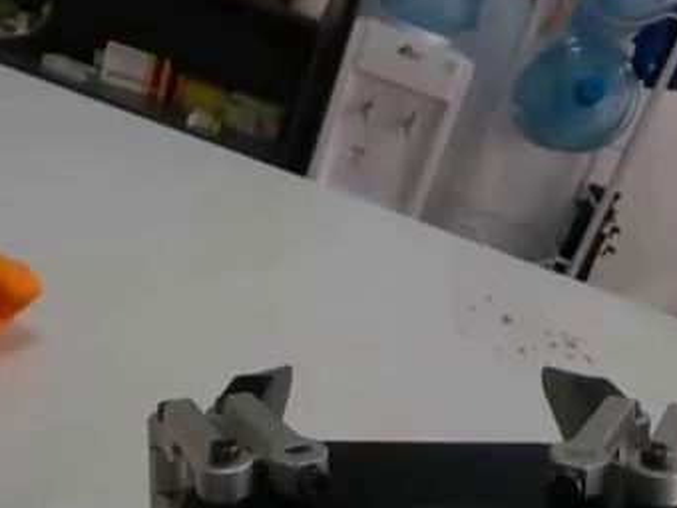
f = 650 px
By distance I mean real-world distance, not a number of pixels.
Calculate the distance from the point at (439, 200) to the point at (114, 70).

about 1009 millimeters

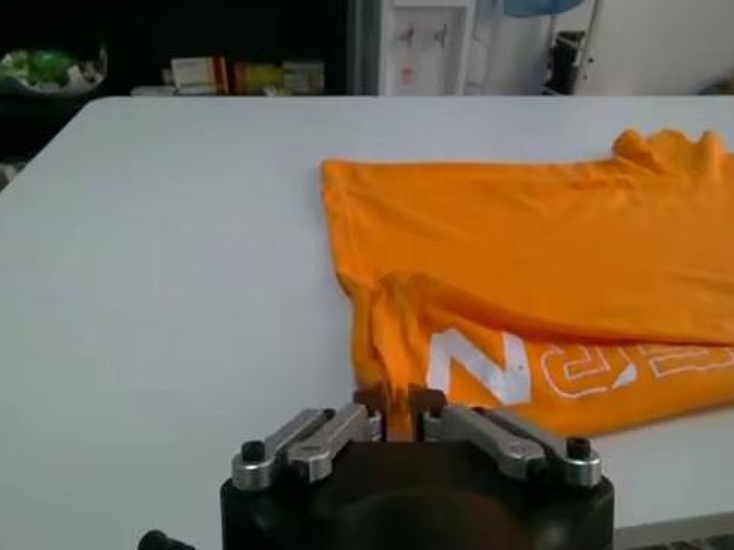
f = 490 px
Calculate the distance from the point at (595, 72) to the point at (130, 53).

about 1832 millimeters

